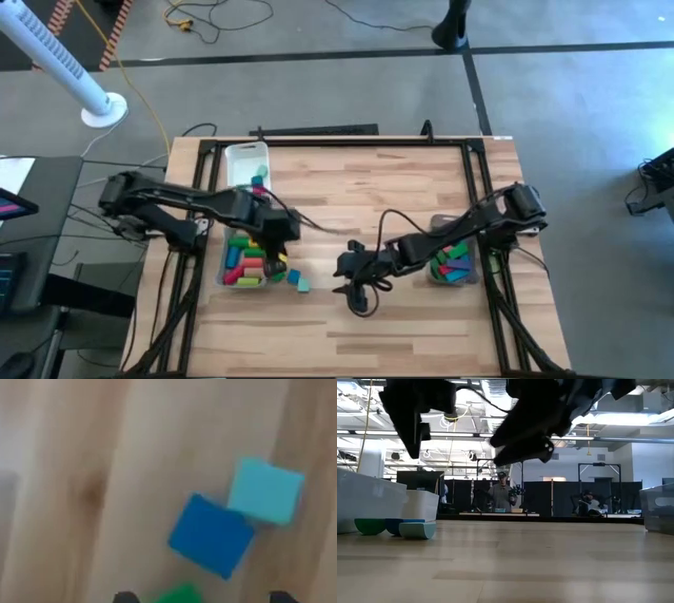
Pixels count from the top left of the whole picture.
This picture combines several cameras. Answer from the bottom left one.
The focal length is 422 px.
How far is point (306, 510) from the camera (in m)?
0.248
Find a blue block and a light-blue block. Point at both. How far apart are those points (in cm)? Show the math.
Blue block: pixel (210, 535), depth ~ 21.6 cm
Light-blue block: pixel (266, 492), depth ~ 22.2 cm
Offset across the image ~ 3.8 cm
Depth offset = 22.2 - 21.6 = 0.6 cm
Total distance = sqrt(offset across the image**2 + depth offset**2) = sqrt(3.8**2 + 0.6**2) = 3.8 cm
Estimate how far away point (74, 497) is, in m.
0.216
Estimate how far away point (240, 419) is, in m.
0.232
